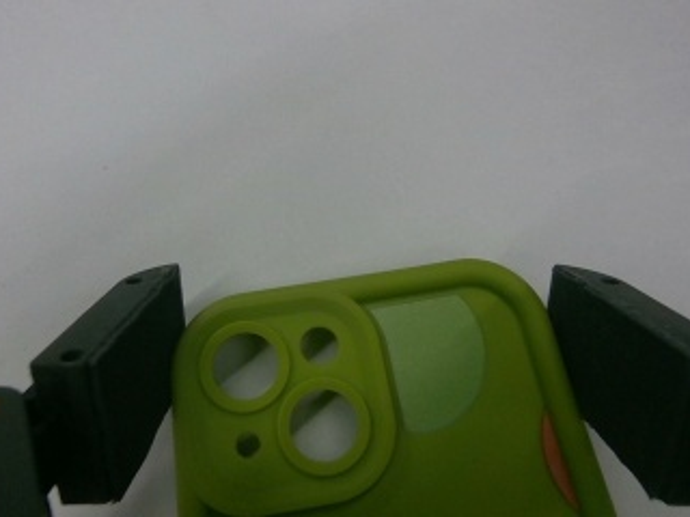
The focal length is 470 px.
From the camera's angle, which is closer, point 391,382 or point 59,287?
point 391,382

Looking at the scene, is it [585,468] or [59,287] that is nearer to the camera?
[585,468]

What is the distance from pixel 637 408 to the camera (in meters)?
0.068

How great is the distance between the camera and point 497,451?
8.5 cm

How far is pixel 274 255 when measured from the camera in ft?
0.373

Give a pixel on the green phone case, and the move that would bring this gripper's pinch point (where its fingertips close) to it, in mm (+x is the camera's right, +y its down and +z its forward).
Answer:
(376, 397), offset (1, 17, -32)

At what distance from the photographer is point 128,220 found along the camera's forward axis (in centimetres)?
11.5

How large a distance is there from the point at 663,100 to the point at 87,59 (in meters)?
0.168

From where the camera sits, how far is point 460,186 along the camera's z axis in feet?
0.406

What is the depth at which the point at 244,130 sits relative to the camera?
12.7 centimetres

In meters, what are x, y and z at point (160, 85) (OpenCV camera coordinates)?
(-0.053, -0.050, 0.131)

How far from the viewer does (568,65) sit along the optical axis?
0.141 meters

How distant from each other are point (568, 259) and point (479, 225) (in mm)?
23

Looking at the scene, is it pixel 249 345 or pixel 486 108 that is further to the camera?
pixel 486 108

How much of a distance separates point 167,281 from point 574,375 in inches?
2.91

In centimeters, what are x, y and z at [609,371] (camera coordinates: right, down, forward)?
(4.1, 1.7, 7.4)

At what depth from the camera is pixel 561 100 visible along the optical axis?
13.6cm
